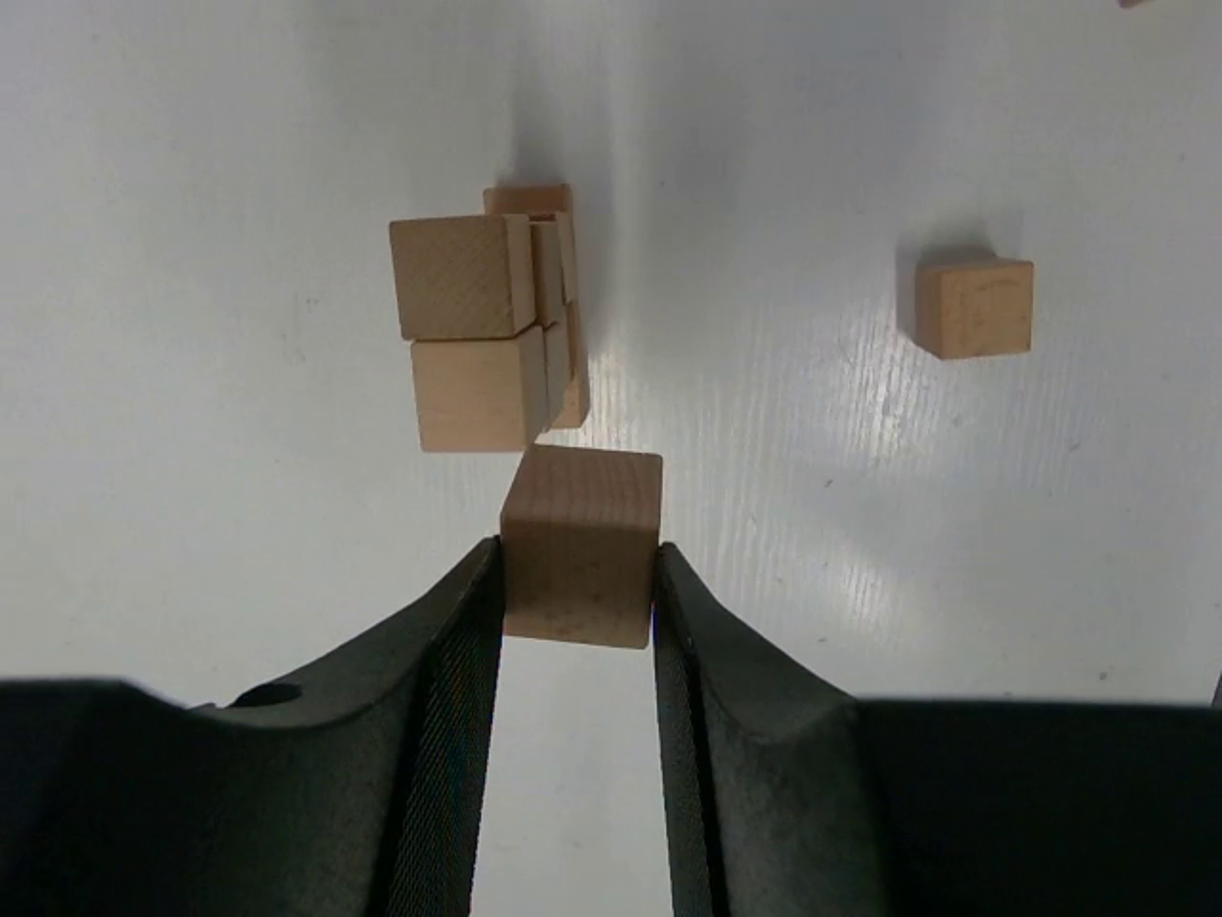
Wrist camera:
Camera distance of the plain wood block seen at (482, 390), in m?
0.194 meters
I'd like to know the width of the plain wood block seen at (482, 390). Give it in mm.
35 millimeters
